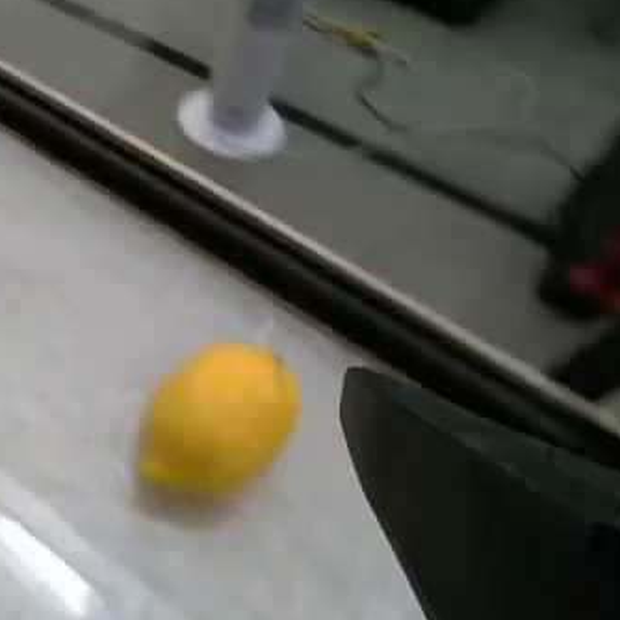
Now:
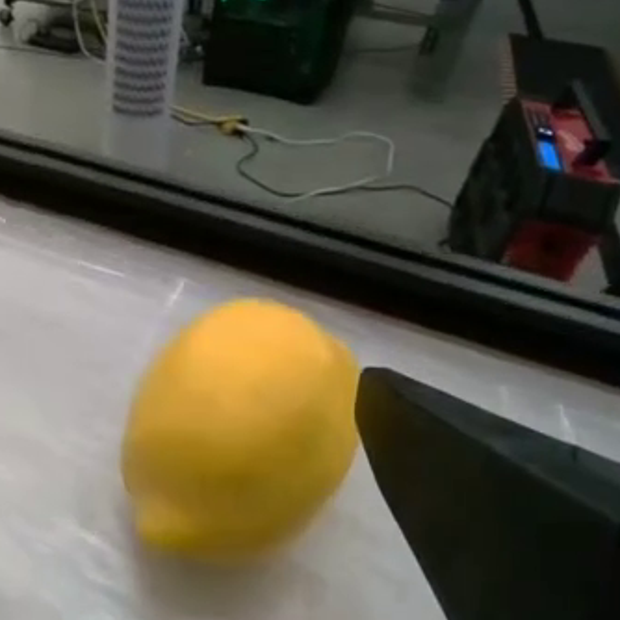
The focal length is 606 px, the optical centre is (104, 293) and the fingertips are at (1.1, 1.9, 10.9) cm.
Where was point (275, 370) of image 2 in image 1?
[239, 402]
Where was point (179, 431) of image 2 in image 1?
[174, 425]
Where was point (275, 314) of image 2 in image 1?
[256, 362]
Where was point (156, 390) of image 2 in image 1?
[168, 395]
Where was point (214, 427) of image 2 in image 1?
[194, 429]
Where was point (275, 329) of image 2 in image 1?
[247, 370]
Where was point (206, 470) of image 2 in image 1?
[186, 453]
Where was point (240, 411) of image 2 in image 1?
[211, 423]
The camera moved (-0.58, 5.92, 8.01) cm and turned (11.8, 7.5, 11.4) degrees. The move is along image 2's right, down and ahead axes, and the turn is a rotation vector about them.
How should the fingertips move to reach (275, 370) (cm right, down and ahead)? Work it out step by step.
In image 1: (239, 402)
Lens distortion: small
Without the rotation = (239, 402) rotated by (-11.8, -7.5, -11.4) degrees = (195, 510)
Parallax in y = 510 - 370 = 140 px
Pixels from centre = 510 - 293 = 217 px
Depth = (focal length * move down - pixels from centre * move ahead) / parallax = (606 * 5.92 - 217 * 8.01) / 140 = (3587.52 - 1738.17) / 140 = 1849.35 / 140 = 13.2 cm
Right of the camera = (x - centre x) * depth / focal length = (275 - 104) * 13.2 / 606 = 3.7 cm
Down from the camera = (y - centre y) * depth / focal length = (370 - 293) * 13.2 / 606 = 1.7 cm
From the fingertips = (right, down, depth) - fingertips = (3.7, 1.7, 13.2) - (1.1, 1.9, 10.9) = (2.6, -0.2, 2.3) cm
Between the fingers? no
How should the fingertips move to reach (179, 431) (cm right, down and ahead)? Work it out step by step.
In image 1: (174, 425)
Lens distortion: small
Without the rotation = (174, 425) rotated by (-11.8, -7.5, -11.4) degrees = (136, 551)
Parallax in y = 551 - 431 = 120 px
Pixels from centre = 551 - 293 = 258 px
Depth = (focal length * move down - pixels from centre * move ahead) / parallax = (606 * 5.92 - 258 * 8.01) / 120 = (3587.52 - 2066.58) / 120 = 1520.94 / 120 = 12.7 cm
Right of the camera = (x - centre x) * depth / focal length = (179 - 104) * 12.7 / 606 = 1.6 cm
Down from the camera = (y - centre y) * depth / focal length = (431 - 293) * 12.7 / 606 = 2.9 cm
From the fingertips = (right, down, depth) - fingertips = (1.6, 2.9, 12.7) - (1.1, 1.9, 10.9) = (0.5, 1.0, 1.8) cm
Between the fingers? maybe
